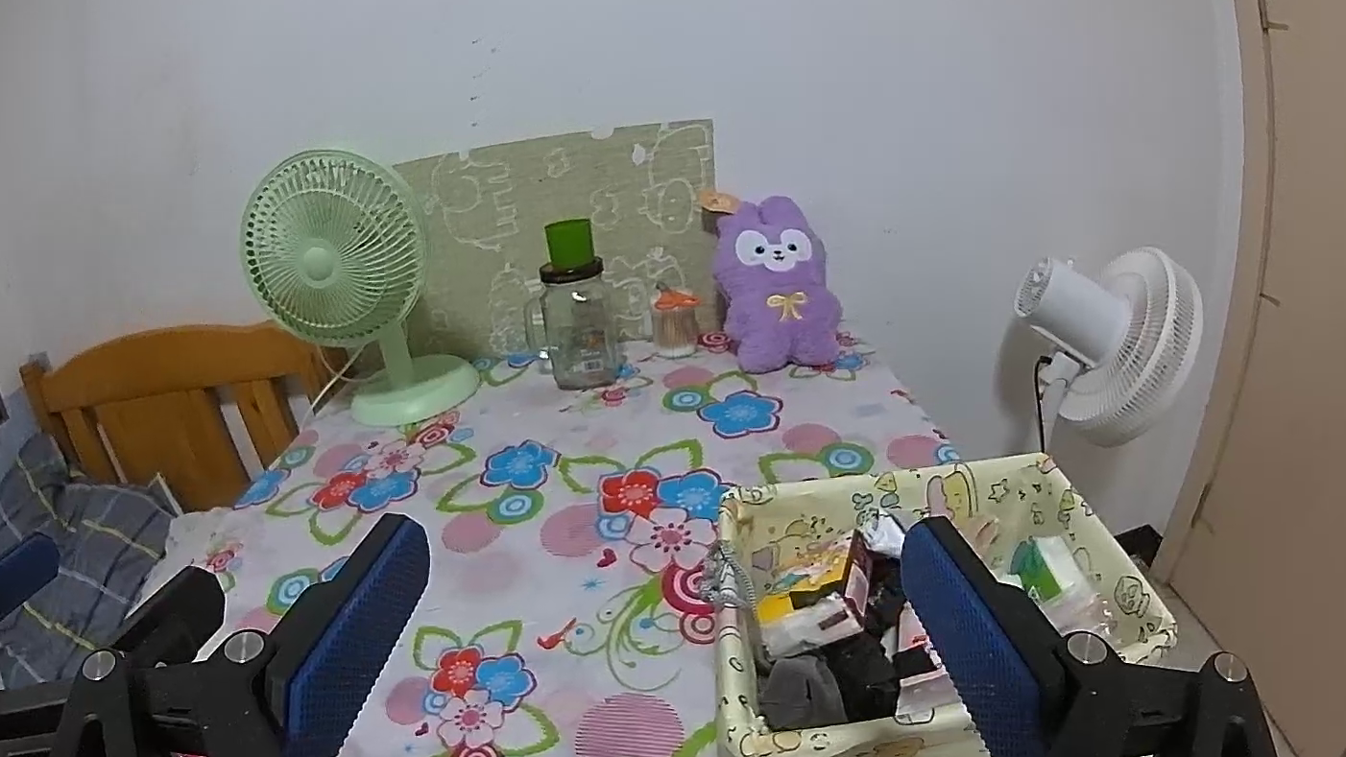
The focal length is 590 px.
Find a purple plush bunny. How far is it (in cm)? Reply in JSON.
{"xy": [772, 263], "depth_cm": 66.9}
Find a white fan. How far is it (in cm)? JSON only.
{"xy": [1124, 332], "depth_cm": 61.0}
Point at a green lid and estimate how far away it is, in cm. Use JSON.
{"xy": [569, 241], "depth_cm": 62.8}
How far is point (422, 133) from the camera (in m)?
0.694
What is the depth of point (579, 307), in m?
0.648
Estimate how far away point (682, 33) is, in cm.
66.2
